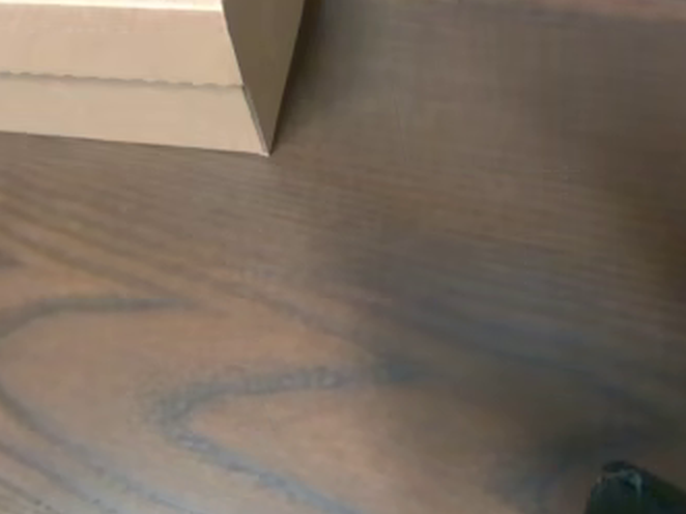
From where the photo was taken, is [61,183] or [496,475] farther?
[61,183]

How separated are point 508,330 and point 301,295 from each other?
0.274 ft

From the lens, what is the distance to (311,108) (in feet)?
1.042

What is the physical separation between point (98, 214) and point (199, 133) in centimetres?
6.2

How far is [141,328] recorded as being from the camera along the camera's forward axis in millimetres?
283

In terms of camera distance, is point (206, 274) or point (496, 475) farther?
point (206, 274)

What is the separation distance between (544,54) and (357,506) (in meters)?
0.214

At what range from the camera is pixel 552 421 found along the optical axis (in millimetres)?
259

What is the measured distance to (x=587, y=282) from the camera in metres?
0.278

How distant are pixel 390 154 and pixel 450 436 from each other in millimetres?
124

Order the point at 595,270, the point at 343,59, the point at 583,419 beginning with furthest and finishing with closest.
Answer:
the point at 343,59 → the point at 595,270 → the point at 583,419

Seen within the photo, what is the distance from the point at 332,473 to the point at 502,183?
5.50 inches

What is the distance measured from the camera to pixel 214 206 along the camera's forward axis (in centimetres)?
30.2

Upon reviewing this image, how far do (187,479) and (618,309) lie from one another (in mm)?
180

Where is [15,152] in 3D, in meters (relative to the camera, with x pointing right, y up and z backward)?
(-0.165, 0.053, -0.322)

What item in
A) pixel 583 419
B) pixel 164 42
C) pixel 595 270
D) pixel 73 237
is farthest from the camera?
pixel 73 237

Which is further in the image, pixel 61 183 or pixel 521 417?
pixel 61 183

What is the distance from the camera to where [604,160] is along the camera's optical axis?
297 millimetres

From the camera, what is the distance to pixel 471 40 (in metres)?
0.325

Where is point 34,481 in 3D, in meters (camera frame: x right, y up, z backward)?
(-0.127, -0.093, -0.261)

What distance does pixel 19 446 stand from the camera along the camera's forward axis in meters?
0.267

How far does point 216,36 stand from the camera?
0.746 ft

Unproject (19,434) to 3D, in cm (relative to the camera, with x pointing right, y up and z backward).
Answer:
(-13.7, -7.6, -26.9)
